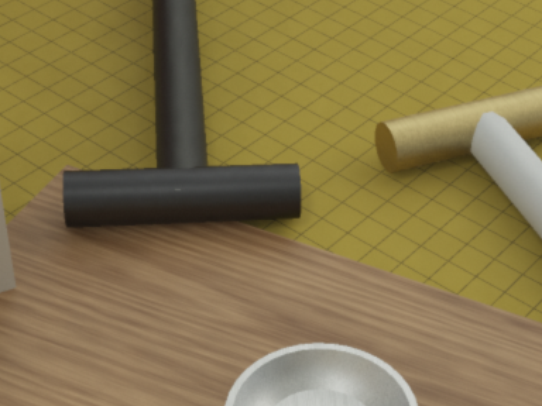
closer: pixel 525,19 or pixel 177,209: pixel 177,209
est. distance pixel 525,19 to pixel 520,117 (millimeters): 140
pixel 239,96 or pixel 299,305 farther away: pixel 239,96
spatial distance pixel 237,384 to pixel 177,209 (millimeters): 113
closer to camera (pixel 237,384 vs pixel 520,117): pixel 237,384
